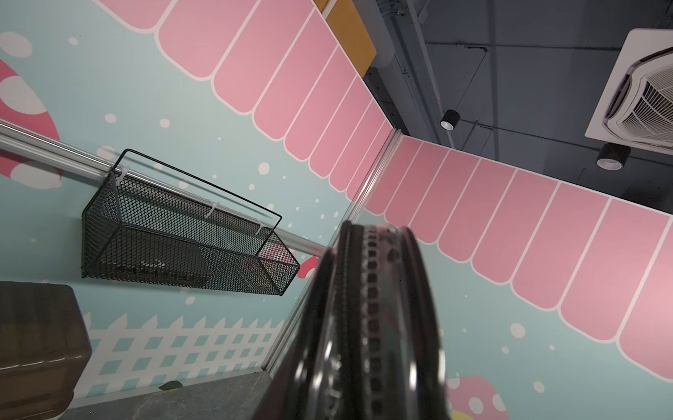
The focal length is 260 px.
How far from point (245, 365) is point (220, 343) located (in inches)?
6.55

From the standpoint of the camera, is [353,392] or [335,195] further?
[335,195]

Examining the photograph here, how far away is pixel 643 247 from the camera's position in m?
0.546

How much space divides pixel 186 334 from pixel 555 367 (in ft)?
2.900

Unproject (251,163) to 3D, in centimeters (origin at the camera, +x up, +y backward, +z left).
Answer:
(10.7, -64.5, 20.7)

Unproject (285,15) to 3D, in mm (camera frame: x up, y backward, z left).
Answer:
(406, -569, 112)

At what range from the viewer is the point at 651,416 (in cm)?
48.0

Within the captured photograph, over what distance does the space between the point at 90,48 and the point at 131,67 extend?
0.049 metres

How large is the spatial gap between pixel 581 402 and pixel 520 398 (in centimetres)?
11.1

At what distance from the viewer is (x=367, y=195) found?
976mm

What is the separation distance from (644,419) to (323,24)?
3.392ft

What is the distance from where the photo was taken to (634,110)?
5.033 feet

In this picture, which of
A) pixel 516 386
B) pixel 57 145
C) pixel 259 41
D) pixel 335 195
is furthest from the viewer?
pixel 335 195

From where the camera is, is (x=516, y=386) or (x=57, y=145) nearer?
(x=57, y=145)

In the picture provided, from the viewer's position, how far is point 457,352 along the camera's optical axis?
2.227 feet

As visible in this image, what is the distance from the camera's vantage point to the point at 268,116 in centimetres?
63.1

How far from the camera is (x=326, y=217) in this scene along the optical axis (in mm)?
918

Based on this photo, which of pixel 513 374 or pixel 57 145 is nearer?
pixel 57 145

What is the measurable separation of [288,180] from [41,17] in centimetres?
49.3

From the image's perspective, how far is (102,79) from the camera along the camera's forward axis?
16.38 inches

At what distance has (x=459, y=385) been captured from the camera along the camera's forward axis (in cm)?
65.7

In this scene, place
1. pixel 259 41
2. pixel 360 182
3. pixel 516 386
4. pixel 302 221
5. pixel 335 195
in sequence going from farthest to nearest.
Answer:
1. pixel 360 182
2. pixel 335 195
3. pixel 302 221
4. pixel 516 386
5. pixel 259 41

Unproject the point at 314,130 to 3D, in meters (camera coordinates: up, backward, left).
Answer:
(0.214, -0.742, 0.062)
